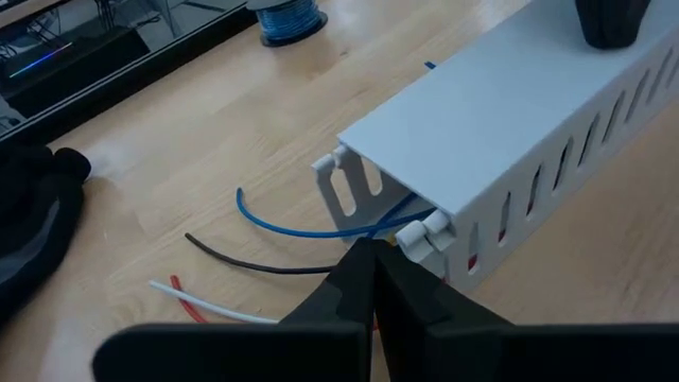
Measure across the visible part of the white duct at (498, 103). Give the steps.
True size ~ 6.8 cm
Endpoints: (453, 56), (578, 188)
Size in pixels = sqrt((578 - 453)**2 + (188 - 56)**2) = 182 px
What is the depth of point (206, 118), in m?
0.254
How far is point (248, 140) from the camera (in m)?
0.218
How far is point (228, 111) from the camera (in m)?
0.252
